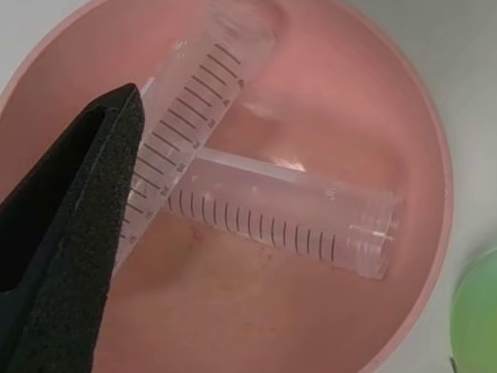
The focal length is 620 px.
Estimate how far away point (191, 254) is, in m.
0.258
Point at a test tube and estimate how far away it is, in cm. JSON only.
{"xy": [296, 212], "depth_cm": 25.8}
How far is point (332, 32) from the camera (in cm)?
23.0
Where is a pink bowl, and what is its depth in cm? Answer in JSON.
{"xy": [245, 331], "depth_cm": 24.5}
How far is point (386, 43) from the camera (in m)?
0.216
